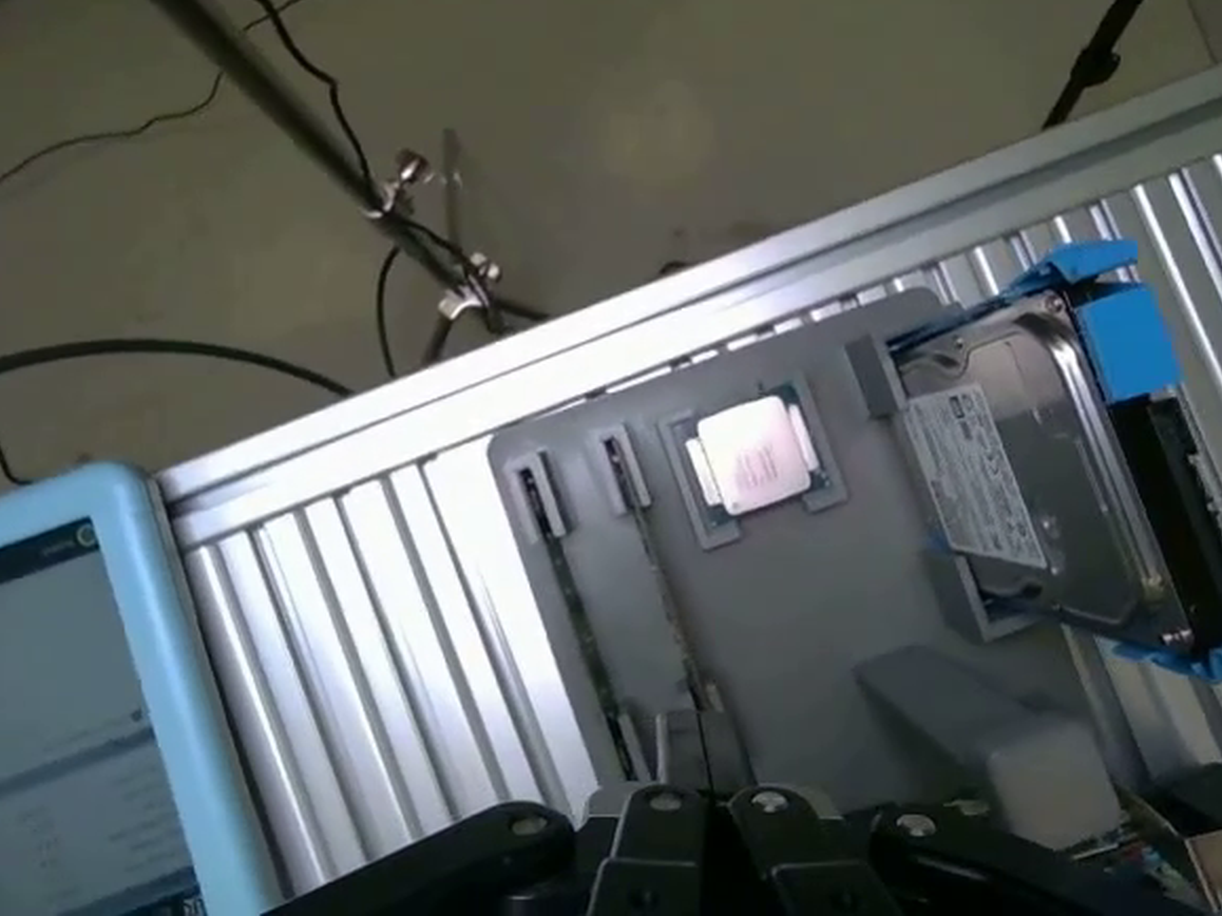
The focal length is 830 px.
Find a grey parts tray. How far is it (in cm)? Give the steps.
Pixel: (796, 589)
Edge pixels: (707, 361), (866, 802)
Size in pixels = √((866 - 707)² + (802 - 361)²) = 469 px
True size ≈ 19.7 cm
Distance = focal length · true size / size in pixels = 830 · 19.7 / 469 = 34.9 cm
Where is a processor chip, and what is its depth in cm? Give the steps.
Pixel: (754, 450)
Edge pixels: (697, 474), (807, 437)
Size in pixels = √((807 - 697)² + (474 - 437)²) = 116 px
True size ≈ 4.8 cm
Distance = focal length · true size / size in pixels = 830 · 4.8 / 116 = 34.3 cm
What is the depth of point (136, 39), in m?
1.268
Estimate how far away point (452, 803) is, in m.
0.353
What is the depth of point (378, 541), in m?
0.362
